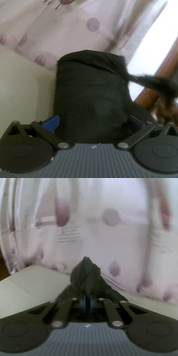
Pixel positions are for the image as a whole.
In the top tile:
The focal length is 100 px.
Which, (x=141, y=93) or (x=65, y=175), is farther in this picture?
(x=141, y=93)

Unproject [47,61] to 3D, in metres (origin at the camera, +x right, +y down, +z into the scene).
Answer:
(-0.211, -0.142, 0.474)

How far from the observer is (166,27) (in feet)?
2.107

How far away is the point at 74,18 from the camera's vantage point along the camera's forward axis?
1.294ft

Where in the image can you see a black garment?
(90, 85)

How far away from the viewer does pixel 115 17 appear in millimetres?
462

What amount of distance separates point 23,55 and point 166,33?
1.200 meters

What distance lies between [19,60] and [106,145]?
1.335ft

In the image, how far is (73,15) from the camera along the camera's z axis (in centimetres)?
38.4

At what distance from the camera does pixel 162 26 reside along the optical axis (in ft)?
2.051

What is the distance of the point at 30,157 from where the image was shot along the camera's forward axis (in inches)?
1.72

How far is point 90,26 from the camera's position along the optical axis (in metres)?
0.449

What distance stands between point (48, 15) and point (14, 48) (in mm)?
216

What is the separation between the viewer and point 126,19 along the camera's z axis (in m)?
0.477

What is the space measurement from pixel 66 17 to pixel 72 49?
0.563 ft

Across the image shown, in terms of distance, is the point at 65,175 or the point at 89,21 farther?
the point at 89,21

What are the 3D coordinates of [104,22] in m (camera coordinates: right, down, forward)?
(0.079, -0.363, 0.460)
